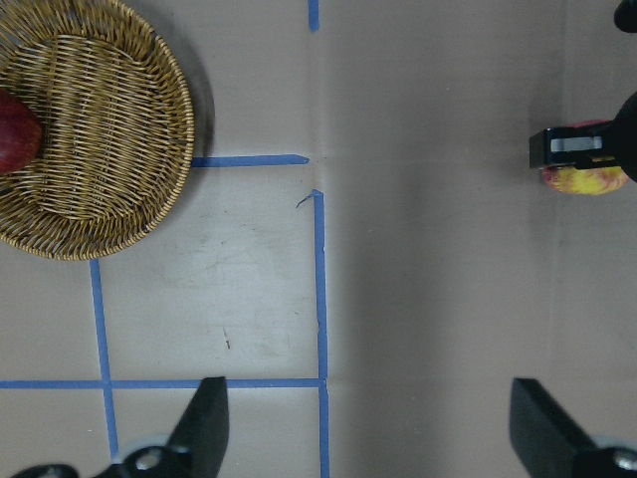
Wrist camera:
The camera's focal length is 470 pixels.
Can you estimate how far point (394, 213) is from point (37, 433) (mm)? 470 mm
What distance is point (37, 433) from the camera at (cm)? 52 cm
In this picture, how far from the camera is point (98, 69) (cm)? 44 cm
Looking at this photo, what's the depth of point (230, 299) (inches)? 19 in
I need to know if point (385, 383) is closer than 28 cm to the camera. No
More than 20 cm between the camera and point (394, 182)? Yes
